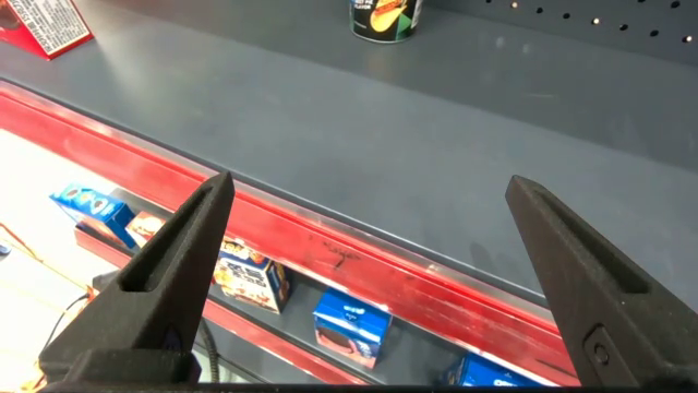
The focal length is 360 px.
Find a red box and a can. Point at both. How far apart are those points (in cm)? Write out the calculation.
Red box: pixel (45, 27), depth ~ 28.7 cm
Can: pixel (384, 20), depth ~ 30.8 cm
Offset in the image plane ~ 27.3 cm
Depth offset = 30.8 - 28.7 = 2.1 cm
Total distance = sqrt(offset in the image plane**2 + depth offset**2) = sqrt(27.3**2 + 2.1**2) = 27.4 cm
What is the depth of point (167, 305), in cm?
7.4
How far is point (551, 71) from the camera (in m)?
0.293
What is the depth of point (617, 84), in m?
0.284
